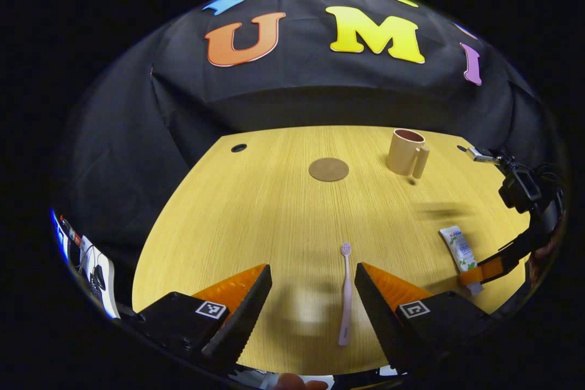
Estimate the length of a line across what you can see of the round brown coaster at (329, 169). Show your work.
Real size: about 9.8 cm
Edge pixels: (308, 169), (349, 169)
Apparent size = 349 - 308 = 41 px
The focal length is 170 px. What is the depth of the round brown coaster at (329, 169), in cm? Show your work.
Distance from the camera = focal length * real size / apparent size = 170 * 9.8 / 41 = 40.6 cm
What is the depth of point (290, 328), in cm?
16.0
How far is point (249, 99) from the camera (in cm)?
51.8
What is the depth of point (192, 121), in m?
0.538
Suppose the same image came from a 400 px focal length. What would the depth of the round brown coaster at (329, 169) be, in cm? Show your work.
Distance from the camera = focal length * real size / apparent size = 400 * 9.8 / 41 = 95.6 cm
